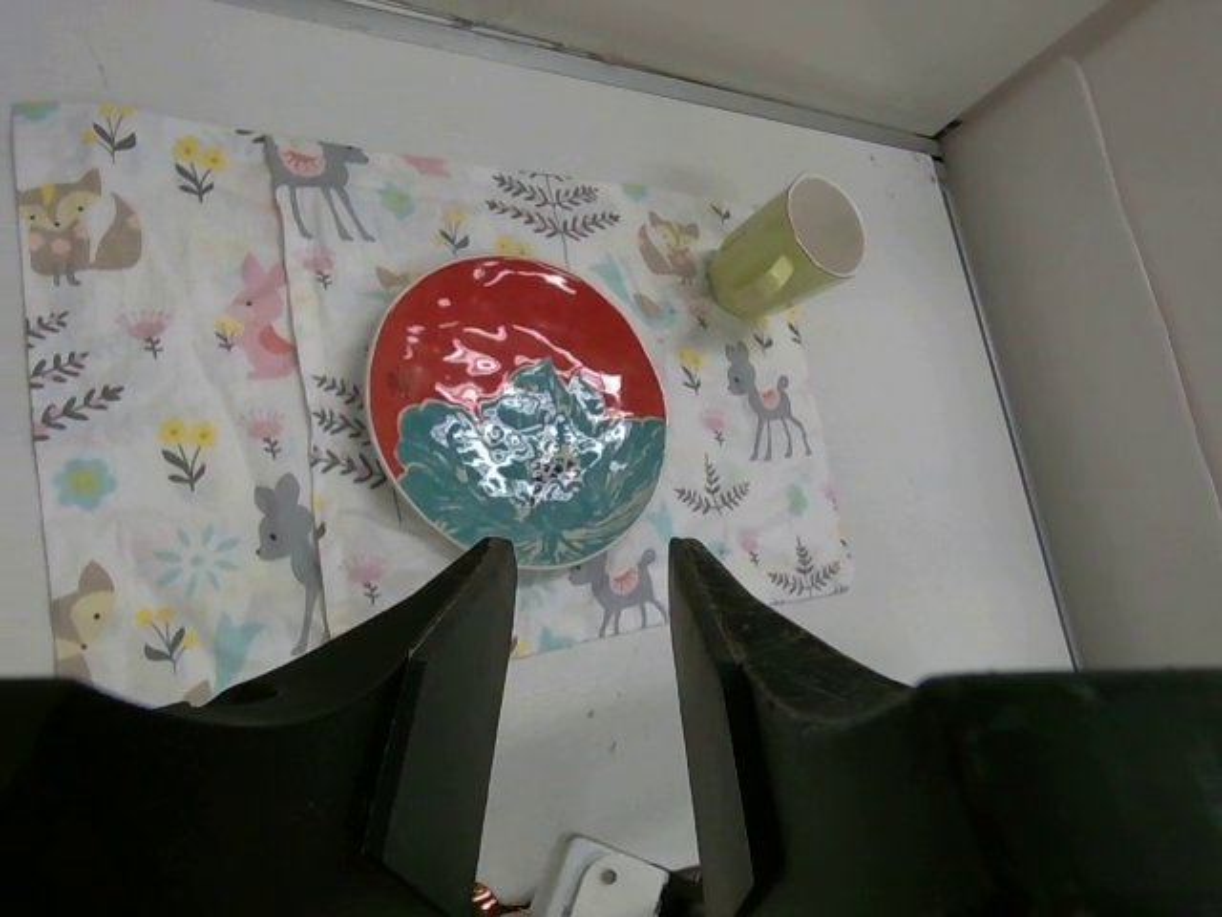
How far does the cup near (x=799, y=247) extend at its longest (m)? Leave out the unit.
0.125

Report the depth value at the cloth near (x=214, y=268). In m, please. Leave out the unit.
0.431

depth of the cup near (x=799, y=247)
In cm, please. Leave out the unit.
53.0

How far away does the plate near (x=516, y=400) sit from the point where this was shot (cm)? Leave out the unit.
50.5

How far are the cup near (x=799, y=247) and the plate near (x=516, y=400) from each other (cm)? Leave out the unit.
22.8

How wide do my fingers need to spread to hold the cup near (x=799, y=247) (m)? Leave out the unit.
0.075

